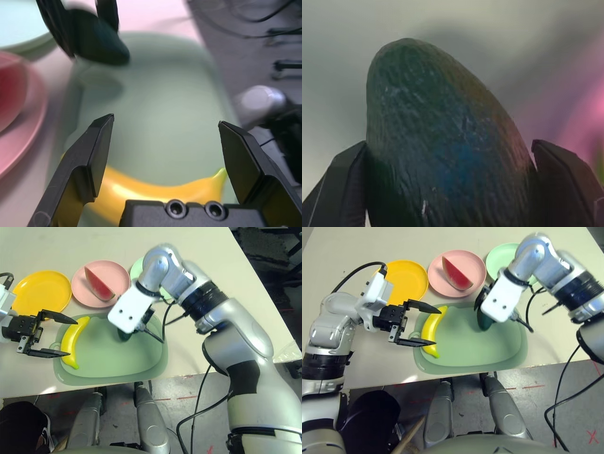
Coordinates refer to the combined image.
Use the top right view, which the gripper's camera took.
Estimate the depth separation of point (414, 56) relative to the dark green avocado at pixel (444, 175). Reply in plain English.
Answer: Estimated 20 mm.
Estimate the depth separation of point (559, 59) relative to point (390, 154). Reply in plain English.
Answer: Estimated 82 mm.
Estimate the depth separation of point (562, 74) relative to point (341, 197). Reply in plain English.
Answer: Estimated 94 mm.
